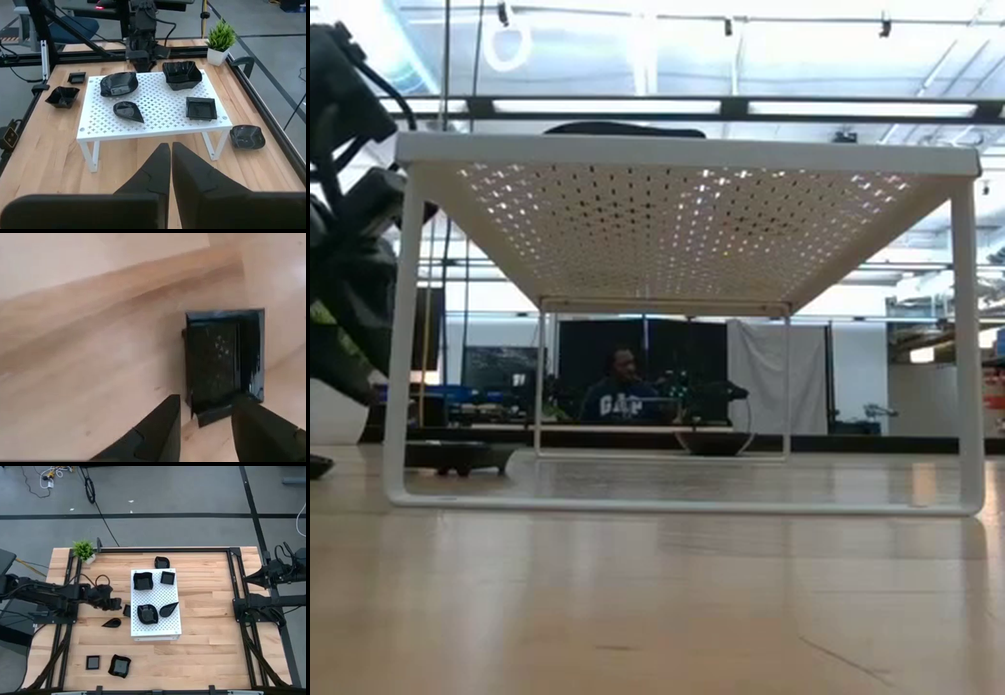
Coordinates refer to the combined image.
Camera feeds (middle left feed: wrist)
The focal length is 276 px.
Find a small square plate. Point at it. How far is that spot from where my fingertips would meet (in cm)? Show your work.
Where the fingertips would meet: at (208, 409), depth ~ 11.0 cm
Small square plate: at (224, 363), depth ~ 16.3 cm
Forward = object depth - fingertip depth = 16.3 - 11.0 = 5.3 cm
Right of the fingertips ~ 1.4 cm
Down from the fingertips ~ -1.8 cm
Straight-line distance = sqrt(forward**2 + right**2 + down**2) = sqrt(5.3**2 + 1.4**2 + (-1.8)**2) = 5.8 cm
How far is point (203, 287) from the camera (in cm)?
15.7
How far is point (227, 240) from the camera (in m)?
0.16
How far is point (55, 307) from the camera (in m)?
0.11
